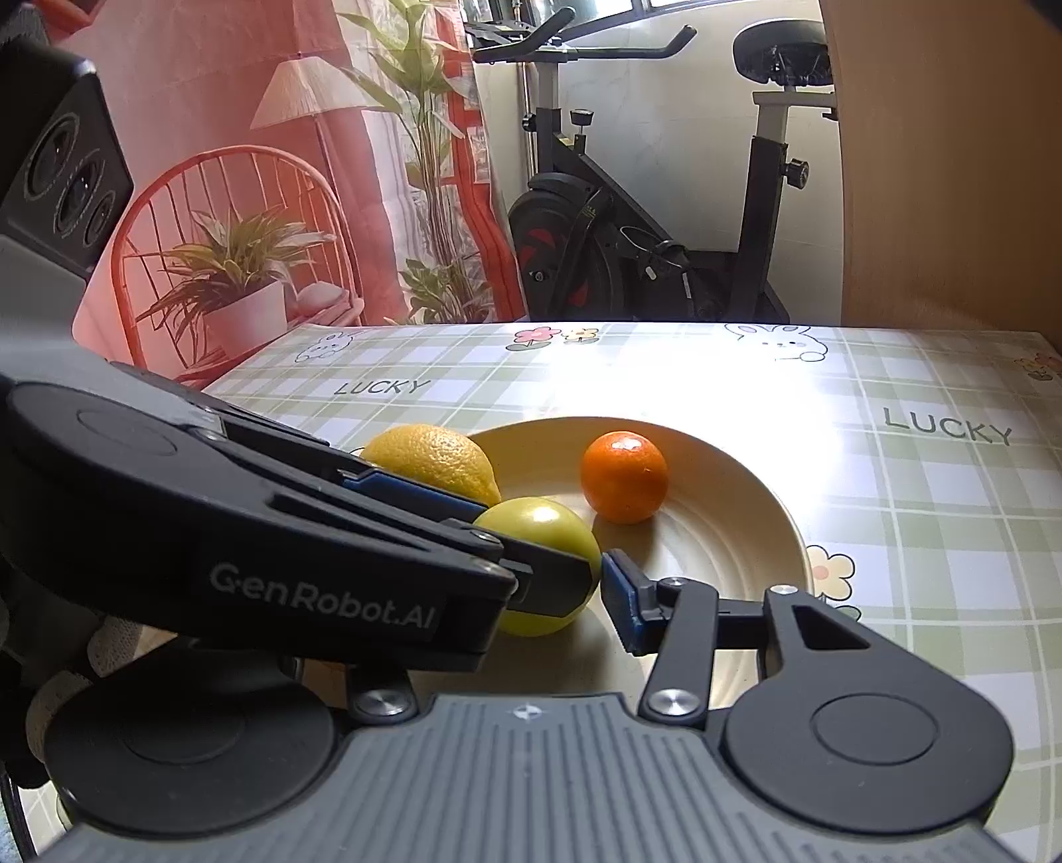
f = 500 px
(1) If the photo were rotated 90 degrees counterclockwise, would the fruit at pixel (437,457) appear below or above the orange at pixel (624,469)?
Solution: Below
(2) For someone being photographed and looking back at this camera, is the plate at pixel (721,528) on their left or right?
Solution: Left
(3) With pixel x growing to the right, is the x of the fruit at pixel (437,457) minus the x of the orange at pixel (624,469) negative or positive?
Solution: Negative
